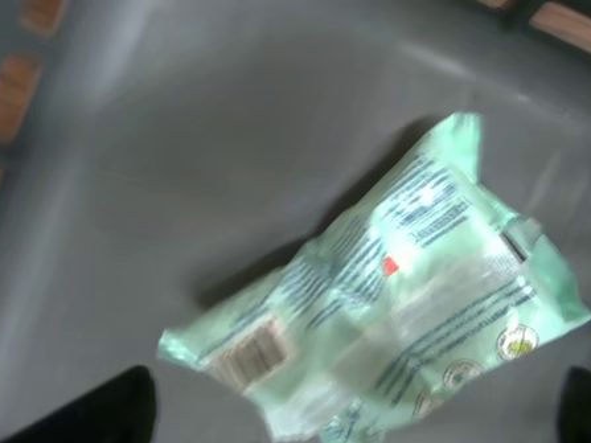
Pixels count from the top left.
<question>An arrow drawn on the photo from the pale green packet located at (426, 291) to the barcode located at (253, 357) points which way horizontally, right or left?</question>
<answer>left</answer>
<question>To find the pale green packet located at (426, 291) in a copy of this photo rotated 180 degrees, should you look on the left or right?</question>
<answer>left</answer>
